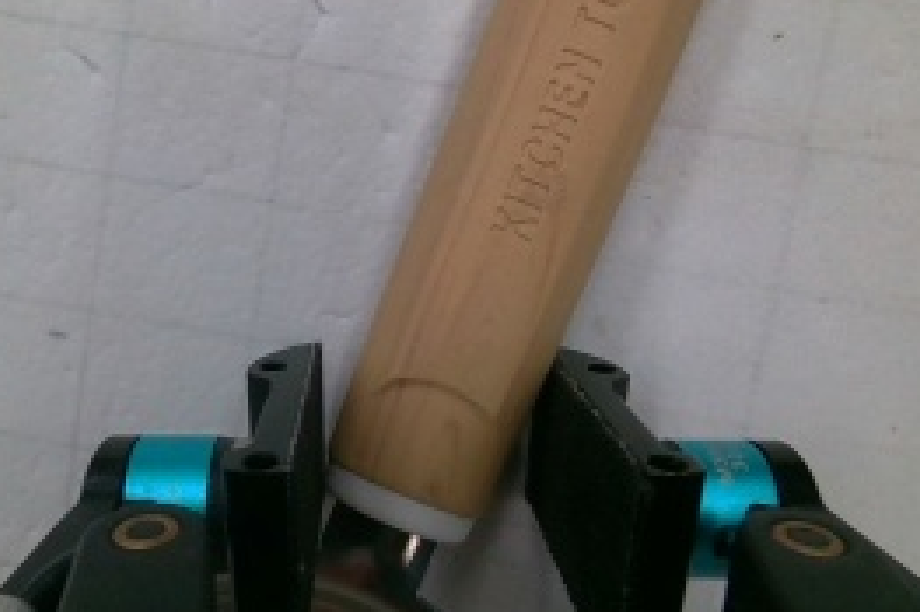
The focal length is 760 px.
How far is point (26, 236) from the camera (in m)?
0.108
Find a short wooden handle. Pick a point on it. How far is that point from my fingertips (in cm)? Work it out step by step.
Where the fingertips would meet: at (421, 421), depth ≈ 11.4 cm
Short wooden handle: at (596, 8), depth ≈ 8.6 cm
Forward = object depth − fingertip depth = 8.6 − 11.4 = -2.8 cm
Right of the fingertips ≈ 1.8 cm
Down from the fingertips ≈ -4.9 cm
Distance = √(forward² + right² + down²) = √((-2.8)² + 1.8² + (-4.9)²) = 5.9 cm
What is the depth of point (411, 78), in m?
0.104
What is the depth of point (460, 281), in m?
0.089
